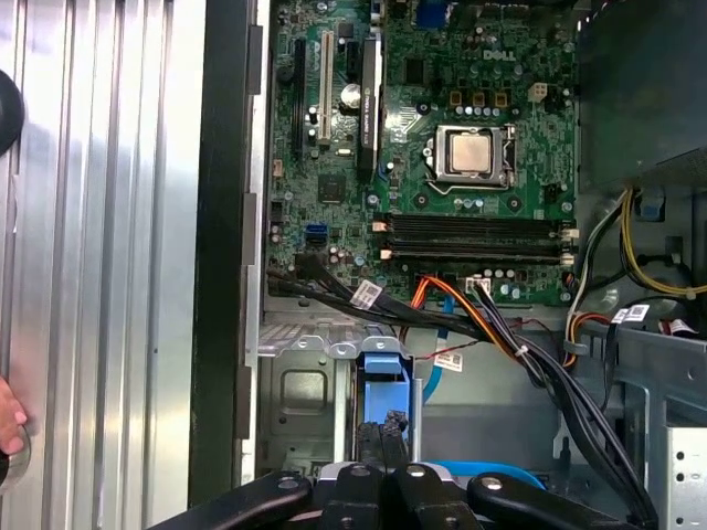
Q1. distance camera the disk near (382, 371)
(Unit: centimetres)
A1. approximately 20.1 centimetres

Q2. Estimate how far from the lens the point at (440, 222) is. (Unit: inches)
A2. approximately 13.4 inches

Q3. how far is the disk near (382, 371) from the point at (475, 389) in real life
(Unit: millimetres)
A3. approximately 193 millimetres

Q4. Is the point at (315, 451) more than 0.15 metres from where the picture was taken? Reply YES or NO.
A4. YES

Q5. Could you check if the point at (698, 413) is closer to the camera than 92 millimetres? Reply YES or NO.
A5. NO

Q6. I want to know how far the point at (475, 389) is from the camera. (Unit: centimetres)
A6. approximately 36.4 centimetres

